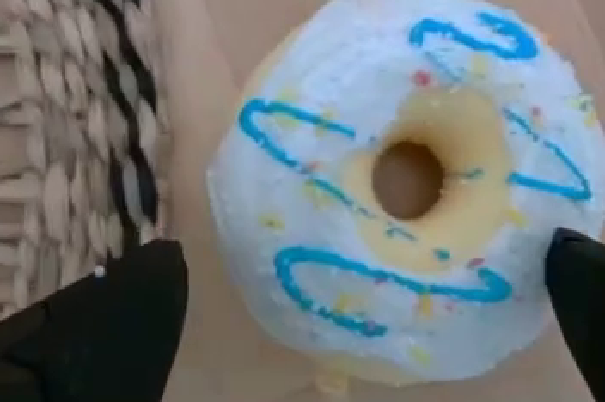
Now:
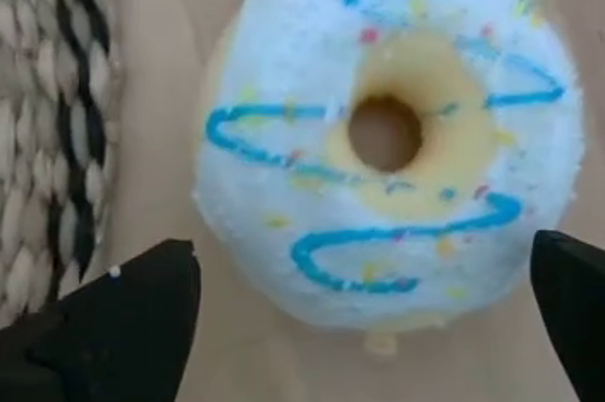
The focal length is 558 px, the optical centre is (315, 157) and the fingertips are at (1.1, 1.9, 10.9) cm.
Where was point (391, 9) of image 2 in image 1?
[452, 60]
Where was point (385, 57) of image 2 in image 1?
[431, 104]
